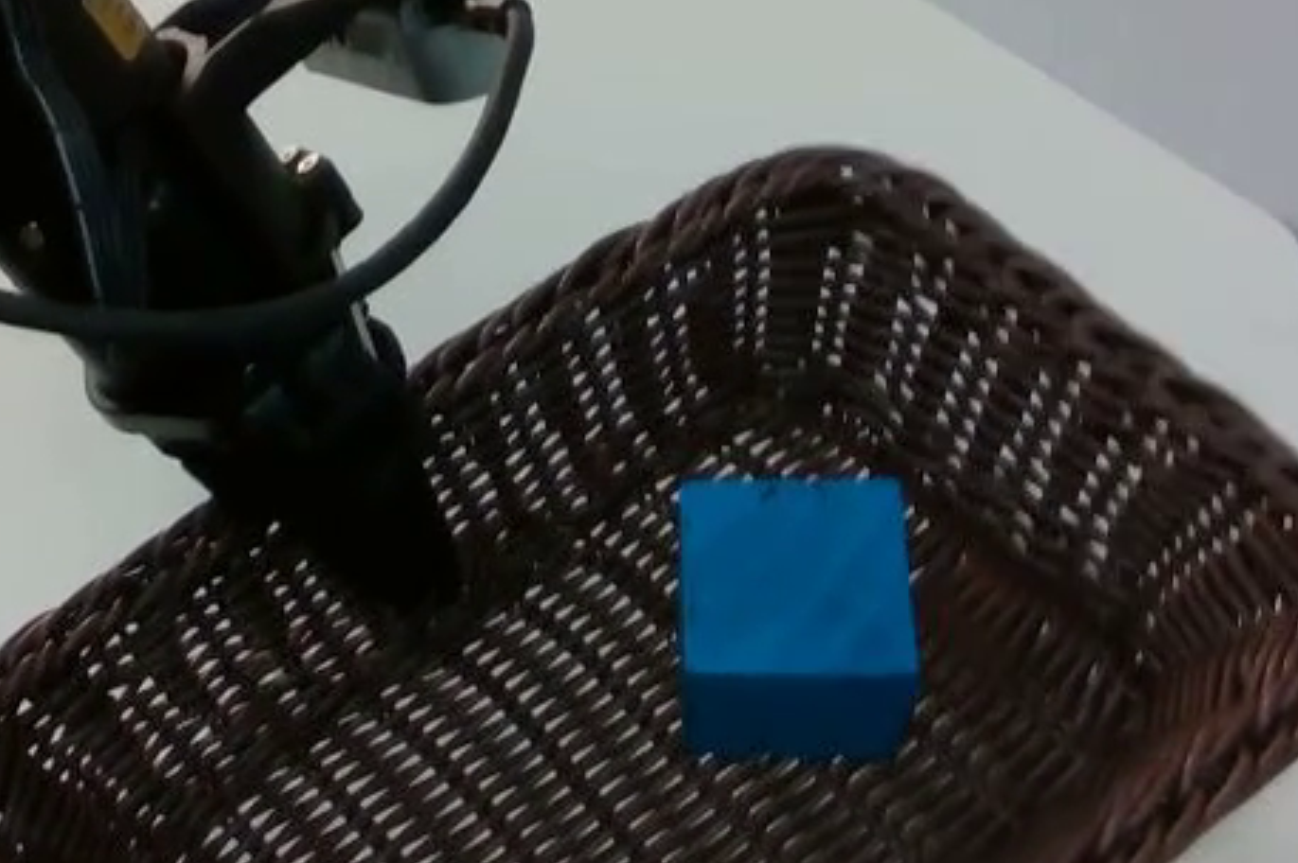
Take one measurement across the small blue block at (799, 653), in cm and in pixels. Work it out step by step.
Actual size ≈ 8.3 cm
Endpoints: (799, 481), (799, 759)
Apparent size = 759 - 481 = 278 px
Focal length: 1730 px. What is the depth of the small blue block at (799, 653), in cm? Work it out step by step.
Distance from the camera = focal length * actual size / apparent size = 1730 * 8.3 / 278 = 51.7 cm
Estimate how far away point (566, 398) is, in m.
0.554
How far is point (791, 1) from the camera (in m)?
0.842
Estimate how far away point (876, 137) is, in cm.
77.4
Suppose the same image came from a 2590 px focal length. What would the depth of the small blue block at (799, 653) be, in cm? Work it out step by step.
Distance from the camera = focal length * actual size / apparent size = 2590 * 8.3 / 278 = 77.3 cm
